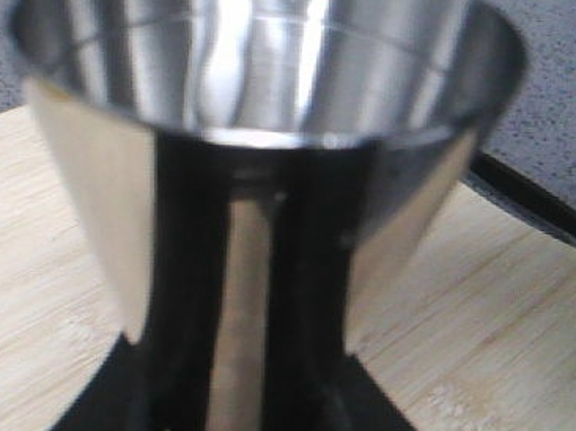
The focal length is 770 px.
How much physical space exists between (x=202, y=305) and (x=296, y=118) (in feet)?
0.17

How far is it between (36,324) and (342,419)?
0.16m

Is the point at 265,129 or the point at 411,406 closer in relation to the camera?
the point at 265,129

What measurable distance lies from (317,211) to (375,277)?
0.045 feet

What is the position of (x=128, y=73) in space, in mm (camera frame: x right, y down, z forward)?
(-21, -19, 102)

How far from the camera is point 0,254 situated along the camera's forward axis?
0.773 ft

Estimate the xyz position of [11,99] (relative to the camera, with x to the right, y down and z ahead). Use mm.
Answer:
(-117, -49, 321)

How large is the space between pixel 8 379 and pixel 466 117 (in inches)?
6.84

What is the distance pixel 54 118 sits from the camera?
64 millimetres

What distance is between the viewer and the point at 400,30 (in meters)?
0.10

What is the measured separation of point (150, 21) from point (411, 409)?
0.481ft

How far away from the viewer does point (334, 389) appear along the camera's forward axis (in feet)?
0.27

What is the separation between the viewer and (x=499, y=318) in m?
0.24

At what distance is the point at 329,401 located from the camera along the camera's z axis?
0.08m

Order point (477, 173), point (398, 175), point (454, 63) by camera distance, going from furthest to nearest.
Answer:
1. point (477, 173)
2. point (454, 63)
3. point (398, 175)

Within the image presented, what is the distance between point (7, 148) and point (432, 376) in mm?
162

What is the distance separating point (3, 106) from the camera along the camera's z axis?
1.041 ft

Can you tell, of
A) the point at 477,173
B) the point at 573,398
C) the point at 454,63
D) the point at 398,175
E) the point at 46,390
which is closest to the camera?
the point at 398,175

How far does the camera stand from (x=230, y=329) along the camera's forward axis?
0.231ft

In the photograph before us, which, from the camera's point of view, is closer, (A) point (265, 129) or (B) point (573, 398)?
(A) point (265, 129)

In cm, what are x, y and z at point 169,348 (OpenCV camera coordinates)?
(-1.1, 1.3, 7.5)

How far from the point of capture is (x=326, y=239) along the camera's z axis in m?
0.06

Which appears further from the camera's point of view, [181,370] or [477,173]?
[477,173]
